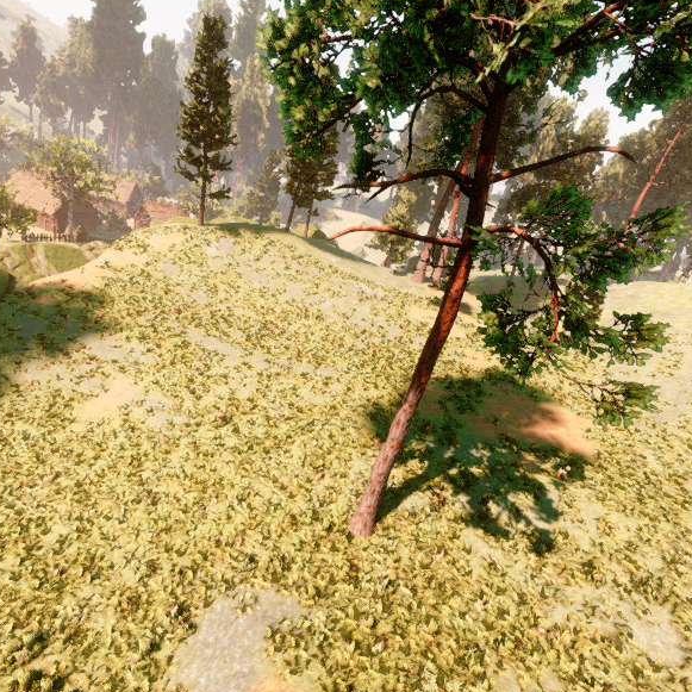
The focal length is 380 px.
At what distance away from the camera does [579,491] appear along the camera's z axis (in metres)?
14.5

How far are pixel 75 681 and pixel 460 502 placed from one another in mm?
11977

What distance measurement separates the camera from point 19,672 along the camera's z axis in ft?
30.6

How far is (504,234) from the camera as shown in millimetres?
51630

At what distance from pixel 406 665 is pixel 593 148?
41.6 feet

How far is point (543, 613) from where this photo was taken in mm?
10833

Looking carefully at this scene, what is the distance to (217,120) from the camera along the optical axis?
3126 centimetres

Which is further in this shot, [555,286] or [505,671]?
[505,671]

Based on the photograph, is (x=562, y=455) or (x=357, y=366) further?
(x=357, y=366)

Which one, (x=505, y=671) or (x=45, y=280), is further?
(x=45, y=280)

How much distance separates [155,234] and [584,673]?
37.4 m

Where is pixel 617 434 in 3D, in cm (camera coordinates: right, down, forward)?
(1394, 449, 1953)

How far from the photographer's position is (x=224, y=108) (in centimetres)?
3136

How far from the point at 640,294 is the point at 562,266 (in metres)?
60.1

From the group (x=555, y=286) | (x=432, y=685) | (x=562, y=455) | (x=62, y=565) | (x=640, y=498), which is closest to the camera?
(x=555, y=286)

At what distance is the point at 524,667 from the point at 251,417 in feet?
42.5

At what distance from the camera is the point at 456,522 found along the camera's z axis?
44.9ft

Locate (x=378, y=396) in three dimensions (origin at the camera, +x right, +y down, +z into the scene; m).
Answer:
(1.67, 2.56, 19.83)

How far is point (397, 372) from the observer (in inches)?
902

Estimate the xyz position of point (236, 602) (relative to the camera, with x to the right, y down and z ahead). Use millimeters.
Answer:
(-3063, 7149, 10969)

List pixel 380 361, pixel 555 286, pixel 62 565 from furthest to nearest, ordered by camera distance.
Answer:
1. pixel 380 361
2. pixel 62 565
3. pixel 555 286

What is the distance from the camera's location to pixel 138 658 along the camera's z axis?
9.55 meters

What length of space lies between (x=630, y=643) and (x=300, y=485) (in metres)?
10.6
